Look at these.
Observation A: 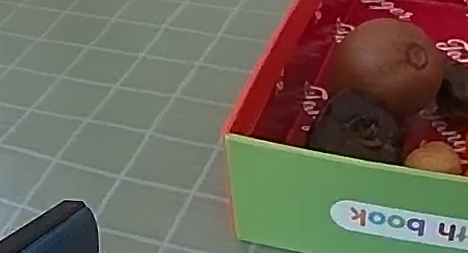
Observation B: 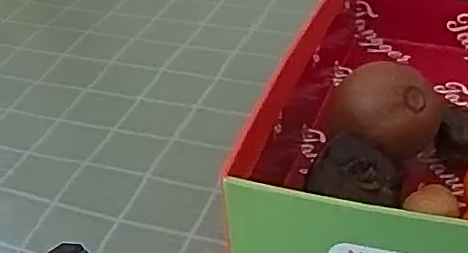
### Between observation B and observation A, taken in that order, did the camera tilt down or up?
down

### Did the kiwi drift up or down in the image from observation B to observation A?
up

